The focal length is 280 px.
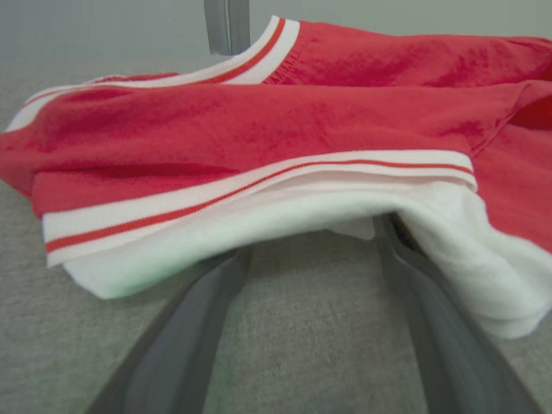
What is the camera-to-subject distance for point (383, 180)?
0.104 meters

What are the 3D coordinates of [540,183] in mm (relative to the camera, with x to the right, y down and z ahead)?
(127, -11, 118)

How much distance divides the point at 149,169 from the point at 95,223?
2.5 cm

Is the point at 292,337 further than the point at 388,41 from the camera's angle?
No

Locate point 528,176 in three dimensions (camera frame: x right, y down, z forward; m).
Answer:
(0.121, -0.014, 0.119)

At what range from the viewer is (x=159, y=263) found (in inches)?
3.46

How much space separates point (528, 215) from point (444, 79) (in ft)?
0.291

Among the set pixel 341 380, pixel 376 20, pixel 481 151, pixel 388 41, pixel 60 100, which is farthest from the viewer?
pixel 376 20

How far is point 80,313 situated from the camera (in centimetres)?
9.2

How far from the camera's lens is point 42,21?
1.427 feet

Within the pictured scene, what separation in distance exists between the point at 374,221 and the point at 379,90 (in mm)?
71

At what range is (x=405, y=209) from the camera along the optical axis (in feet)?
0.278

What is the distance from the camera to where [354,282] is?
0.325 feet

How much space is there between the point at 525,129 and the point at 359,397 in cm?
16.0

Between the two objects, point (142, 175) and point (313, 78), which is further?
point (313, 78)

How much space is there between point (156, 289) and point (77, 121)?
6.5 cm

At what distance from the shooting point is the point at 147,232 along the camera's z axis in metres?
0.098

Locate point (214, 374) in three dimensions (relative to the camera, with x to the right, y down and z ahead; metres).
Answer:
(-0.017, 0.047, 0.082)

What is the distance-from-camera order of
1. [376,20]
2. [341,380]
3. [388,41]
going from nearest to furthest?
[341,380], [388,41], [376,20]

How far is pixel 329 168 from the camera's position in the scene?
0.349 ft

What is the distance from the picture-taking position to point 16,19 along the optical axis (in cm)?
42.5

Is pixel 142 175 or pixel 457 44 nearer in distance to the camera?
pixel 142 175
